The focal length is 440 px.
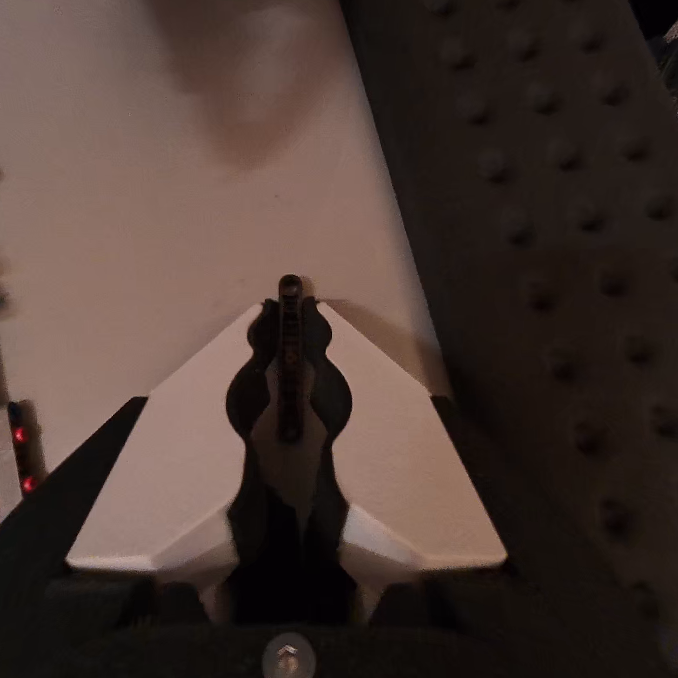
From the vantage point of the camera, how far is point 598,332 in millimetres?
139

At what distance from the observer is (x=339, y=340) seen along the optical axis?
116mm

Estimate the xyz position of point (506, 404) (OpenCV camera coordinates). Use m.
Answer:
(0.048, 0.020, 0.134)

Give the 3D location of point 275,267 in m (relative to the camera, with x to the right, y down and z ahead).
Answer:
(-0.024, -0.025, 0.155)

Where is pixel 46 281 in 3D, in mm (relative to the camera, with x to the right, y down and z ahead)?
(-105, -20, 145)

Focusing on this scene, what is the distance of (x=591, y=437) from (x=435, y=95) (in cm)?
11.9

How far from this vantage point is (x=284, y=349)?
142 mm

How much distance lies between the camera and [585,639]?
0.189ft

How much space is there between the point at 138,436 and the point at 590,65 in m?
0.184

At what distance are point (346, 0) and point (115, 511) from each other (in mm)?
195

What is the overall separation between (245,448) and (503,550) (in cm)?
4.6

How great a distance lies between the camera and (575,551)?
2.70 inches

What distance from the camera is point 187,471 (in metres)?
0.075

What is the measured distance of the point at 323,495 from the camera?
0.077 meters

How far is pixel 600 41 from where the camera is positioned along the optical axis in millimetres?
165

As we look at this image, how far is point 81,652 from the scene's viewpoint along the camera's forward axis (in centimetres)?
4.6
